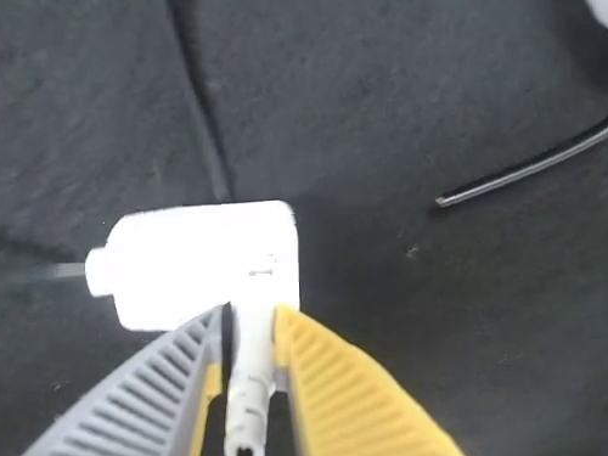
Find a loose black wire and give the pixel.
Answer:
[549, 164]

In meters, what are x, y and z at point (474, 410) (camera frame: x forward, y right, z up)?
(0.204, 0.062, -0.066)

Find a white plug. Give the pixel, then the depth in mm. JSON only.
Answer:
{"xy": [202, 262], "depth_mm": 141}

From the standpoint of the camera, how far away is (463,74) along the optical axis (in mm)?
157

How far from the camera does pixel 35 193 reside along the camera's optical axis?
0.496 ft

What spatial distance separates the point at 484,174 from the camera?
16.9 centimetres

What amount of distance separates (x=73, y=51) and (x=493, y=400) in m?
0.178

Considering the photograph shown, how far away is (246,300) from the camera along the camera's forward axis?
13.6cm

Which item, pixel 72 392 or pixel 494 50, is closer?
pixel 494 50

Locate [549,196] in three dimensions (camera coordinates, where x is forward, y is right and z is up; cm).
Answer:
(17.5, 7.4, 1.0)

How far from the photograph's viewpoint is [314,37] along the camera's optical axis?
5.77 inches

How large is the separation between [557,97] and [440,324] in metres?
0.078

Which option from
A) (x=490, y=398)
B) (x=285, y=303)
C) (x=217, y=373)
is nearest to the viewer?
(x=217, y=373)

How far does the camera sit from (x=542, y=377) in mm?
203

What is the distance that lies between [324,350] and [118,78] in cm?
8.8

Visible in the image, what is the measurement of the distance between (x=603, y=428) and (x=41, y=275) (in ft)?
0.686

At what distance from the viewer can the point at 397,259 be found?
17.6 cm

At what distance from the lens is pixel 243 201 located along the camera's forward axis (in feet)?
0.528

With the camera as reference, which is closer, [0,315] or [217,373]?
[217,373]
